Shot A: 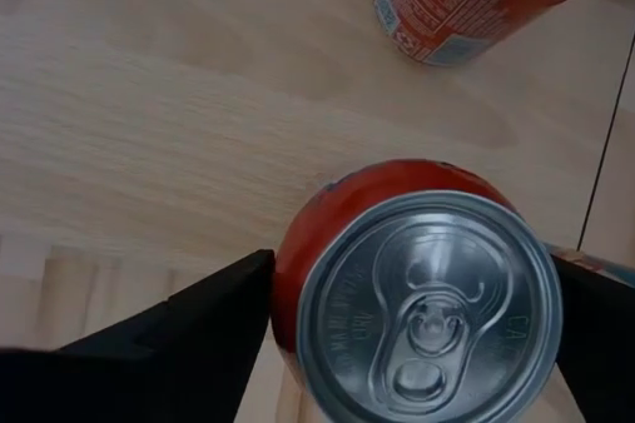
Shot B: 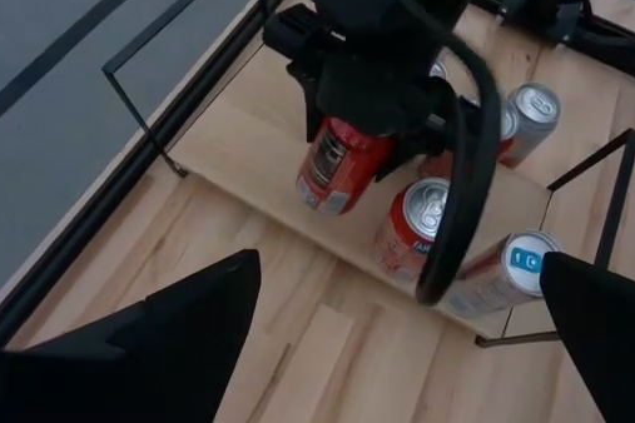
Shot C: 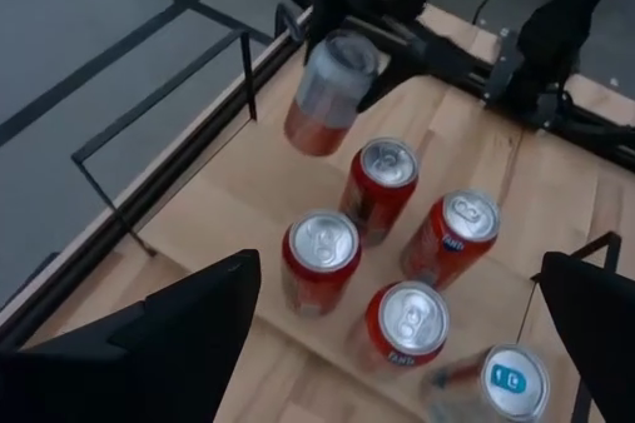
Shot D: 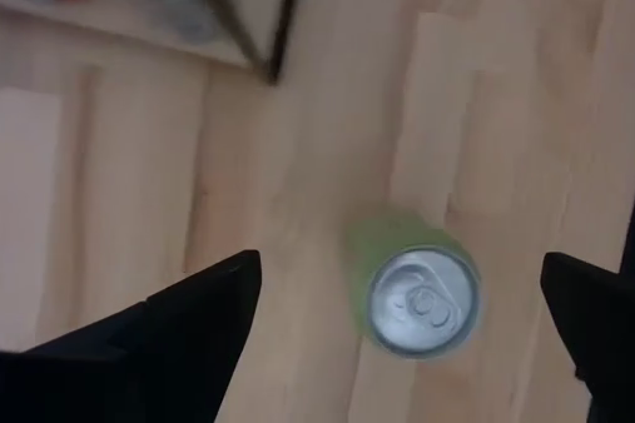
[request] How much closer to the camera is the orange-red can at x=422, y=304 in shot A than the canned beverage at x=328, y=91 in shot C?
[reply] 0.280 m.
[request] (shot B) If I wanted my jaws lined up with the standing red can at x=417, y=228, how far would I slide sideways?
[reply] Right 0.027 m.
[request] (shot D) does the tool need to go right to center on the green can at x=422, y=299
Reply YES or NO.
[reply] YES.
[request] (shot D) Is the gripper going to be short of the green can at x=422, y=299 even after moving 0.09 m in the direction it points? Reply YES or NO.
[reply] NO.
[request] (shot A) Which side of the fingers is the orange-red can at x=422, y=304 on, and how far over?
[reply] Right 0.001 m.
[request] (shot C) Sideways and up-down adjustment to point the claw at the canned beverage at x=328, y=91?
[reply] Left 0.047 m / up 0.024 m.
